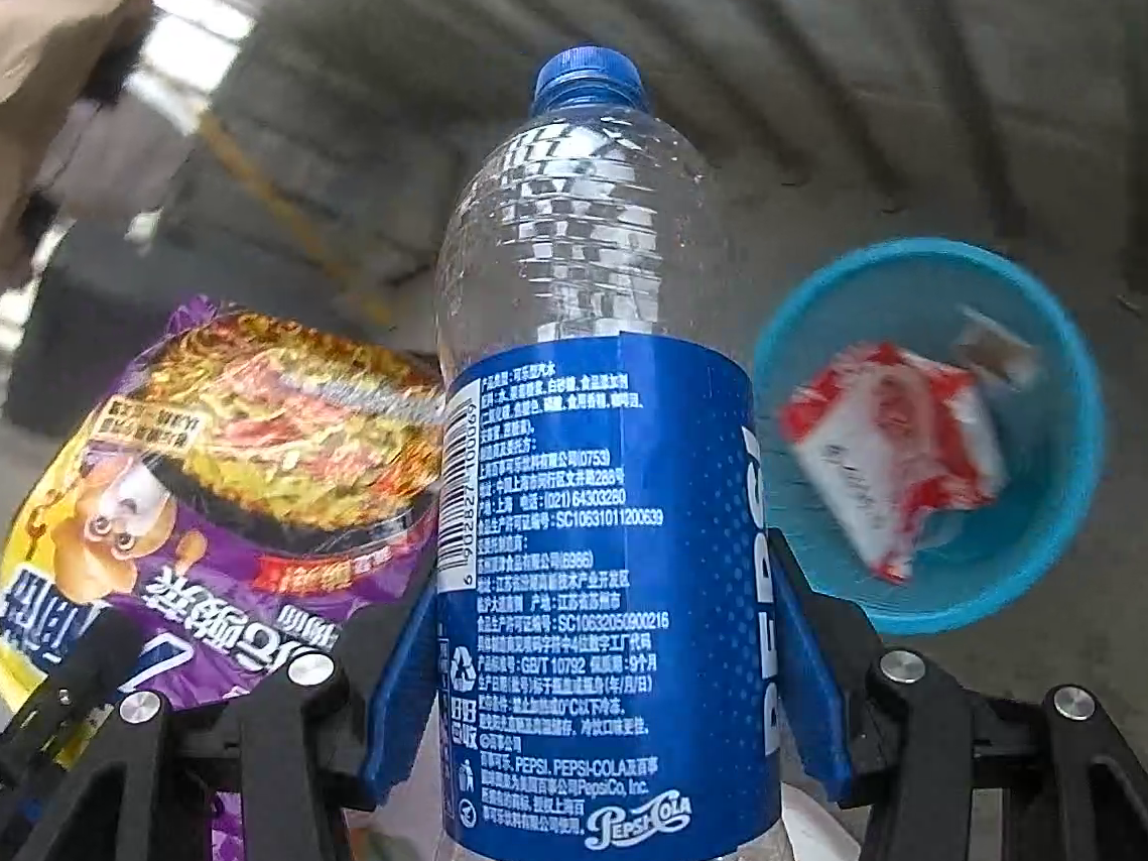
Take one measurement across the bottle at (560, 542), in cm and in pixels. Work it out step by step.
True size ≈ 5.4 cm
Edges: (437, 544), (764, 540)
Size in pixels = √((764 - 437)² + (544 - 540)²) = 327 px
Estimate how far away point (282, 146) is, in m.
1.458
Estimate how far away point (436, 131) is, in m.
1.385
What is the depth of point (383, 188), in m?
1.266
